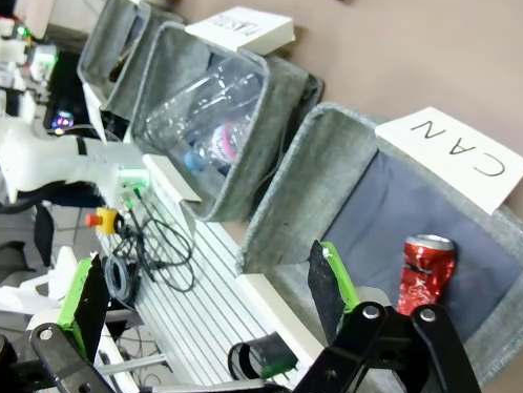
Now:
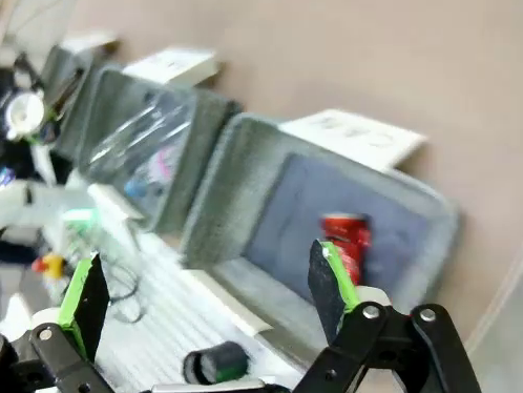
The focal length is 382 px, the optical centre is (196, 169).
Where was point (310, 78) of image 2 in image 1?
[406, 62]
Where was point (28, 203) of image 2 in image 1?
[83, 155]
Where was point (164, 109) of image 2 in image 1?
[231, 77]
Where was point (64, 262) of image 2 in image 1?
[119, 217]
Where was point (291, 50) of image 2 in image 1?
[385, 24]
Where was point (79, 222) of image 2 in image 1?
[135, 179]
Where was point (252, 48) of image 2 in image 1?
[338, 15]
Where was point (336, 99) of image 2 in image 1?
[436, 93]
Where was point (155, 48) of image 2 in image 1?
[225, 2]
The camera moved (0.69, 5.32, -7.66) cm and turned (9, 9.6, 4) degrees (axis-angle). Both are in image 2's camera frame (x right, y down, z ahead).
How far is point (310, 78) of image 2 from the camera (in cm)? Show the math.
In image 1: (406, 62)
Lens distortion: too large to triangulate
Estimated depth: about 49.7 cm
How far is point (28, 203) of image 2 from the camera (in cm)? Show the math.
In image 1: (83, 155)
Lens distortion: too large to triangulate
Estimated depth: about 95.7 cm
